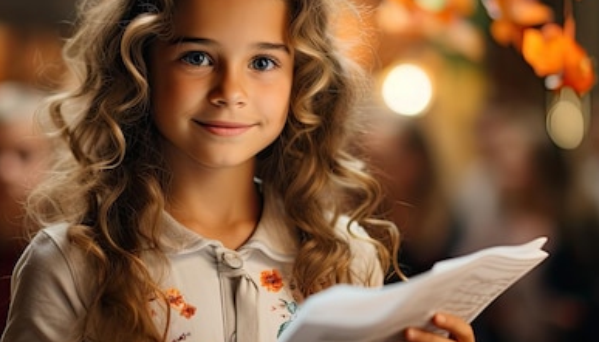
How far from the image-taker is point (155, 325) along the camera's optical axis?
1398 mm

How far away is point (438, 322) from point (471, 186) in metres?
3.65

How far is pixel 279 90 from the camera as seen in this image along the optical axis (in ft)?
4.67

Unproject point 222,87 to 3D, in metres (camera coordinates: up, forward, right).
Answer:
(0.10, 1.38, -0.09)

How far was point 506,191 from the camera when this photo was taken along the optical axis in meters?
4.24

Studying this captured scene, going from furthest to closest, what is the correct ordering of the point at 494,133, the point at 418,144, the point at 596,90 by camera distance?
the point at 596,90, the point at 494,133, the point at 418,144

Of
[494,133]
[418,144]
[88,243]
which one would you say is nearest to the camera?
[88,243]

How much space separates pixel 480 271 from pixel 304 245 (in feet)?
0.99

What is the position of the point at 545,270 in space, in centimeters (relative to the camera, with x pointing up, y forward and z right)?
(-31, 382, 77)

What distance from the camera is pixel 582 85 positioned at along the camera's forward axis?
5.79 feet

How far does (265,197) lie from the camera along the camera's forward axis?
155 cm

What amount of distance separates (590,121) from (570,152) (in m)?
0.52

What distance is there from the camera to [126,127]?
58.4 inches

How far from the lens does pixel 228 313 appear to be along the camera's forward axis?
4.69 feet

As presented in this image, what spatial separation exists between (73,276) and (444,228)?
2.47 meters

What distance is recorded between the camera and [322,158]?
156cm

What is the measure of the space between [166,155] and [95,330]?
236 mm

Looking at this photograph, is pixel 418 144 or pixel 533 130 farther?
pixel 533 130

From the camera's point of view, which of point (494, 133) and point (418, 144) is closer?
point (418, 144)

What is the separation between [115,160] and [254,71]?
21 centimetres

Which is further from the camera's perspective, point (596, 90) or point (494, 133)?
point (596, 90)

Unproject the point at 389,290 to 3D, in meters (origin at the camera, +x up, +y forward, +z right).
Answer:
(-0.11, 1.16, 0.09)

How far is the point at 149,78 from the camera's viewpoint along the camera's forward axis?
1454 mm
